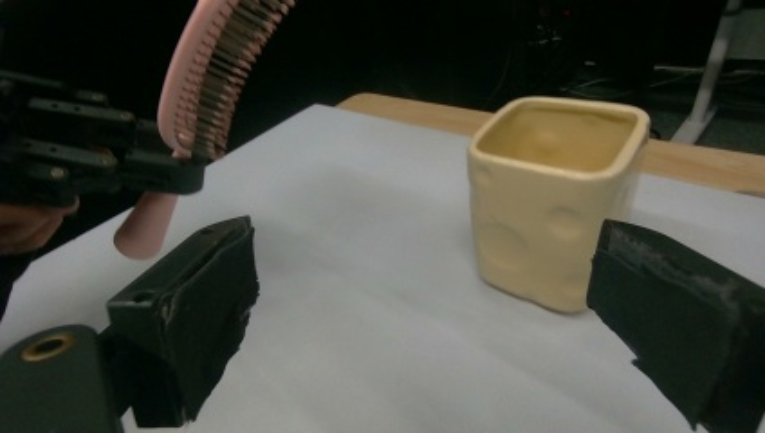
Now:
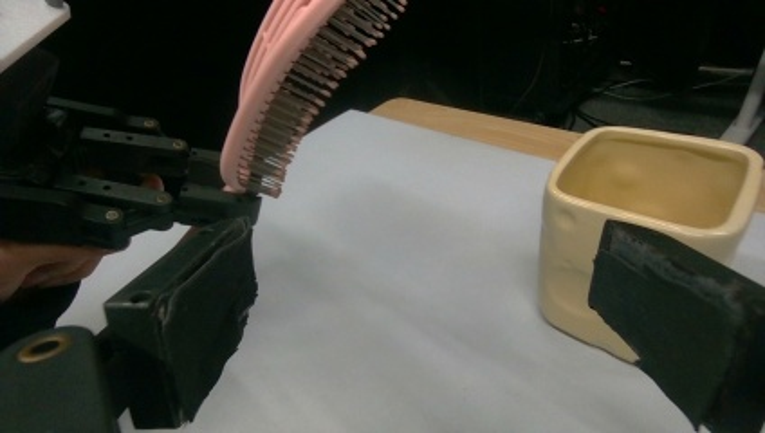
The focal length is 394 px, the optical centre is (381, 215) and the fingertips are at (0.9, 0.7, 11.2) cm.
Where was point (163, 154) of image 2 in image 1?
[110, 124]
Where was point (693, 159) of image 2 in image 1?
[599, 123]
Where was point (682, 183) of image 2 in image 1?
[593, 145]
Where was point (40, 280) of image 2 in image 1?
out of view
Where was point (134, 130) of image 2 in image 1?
[81, 102]
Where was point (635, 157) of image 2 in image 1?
[553, 125]
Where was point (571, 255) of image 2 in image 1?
[493, 210]
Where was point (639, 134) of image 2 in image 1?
[554, 102]
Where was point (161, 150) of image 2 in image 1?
[109, 121]
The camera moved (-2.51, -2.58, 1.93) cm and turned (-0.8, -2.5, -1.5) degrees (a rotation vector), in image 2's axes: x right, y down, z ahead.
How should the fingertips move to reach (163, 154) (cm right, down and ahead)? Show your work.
Match in image 1: (110, 124)
Lens distortion: small
Corrected for the turn = (110, 124) rotated by (0.8, 2.5, 1.5) degrees = (136, 114)
Shift in y = 114 − 154 = -40 px
Pixels from centre = 114 − 215 = -101 px
Depth = (focal length × move down − pixels from centre × move ahead) / shift = (394 × (-2.58) − (-101) × 1.93) / (-40) = (-1016.52 − (-194.93)) / (-40) = -821.59 / (-40) = 20.5 cm
Right of the camera = (x − centre x) × depth / focal length = (163 − 381) × 20.5 / 394 = -11.3 cm
Down from the camera = (y − centre y) × depth / focal length = (154 − 215) × 20.5 / 394 = -3.2 cm
From the fingertips = (right, down, depth) − fingertips = (-11.3, -3.2, 20.5) − (0.9, 0.7, 11.2) = (-12.2, -3.9, 9.3) cm
Is that point where the fingertips would close? no
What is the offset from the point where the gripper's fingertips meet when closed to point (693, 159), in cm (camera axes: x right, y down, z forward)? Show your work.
Match in image 1: (599, 123)
Lens distortion: small
Corrected for the turn = (599, 123) rotated by (0.8, 2.5, 1.5) degrees = (625, 121)
Shift in x = 625 − 693 = -68 px
Pixels from centre = 625 − 381 = 244 px
Depth = (focal length × move right − pixels from centre × move ahead) / shift = (394 × (-2.51) − 244 × 1.93) / (-68) = (-988.94 − 470.92) / (-68) = -1459.86 / (-68) = 21.5 cm
Right of the camera ≈ 17.2 cm
Down from the camera ≈ -3.1 cm
From the fingertips = (right, down, depth) − fingertips = (17.2, -3.1, 21.5) − (0.9, 0.7, 11.2) = (16.3, -3.8, 10.3) cm
Is that point where the fingertips would close? no
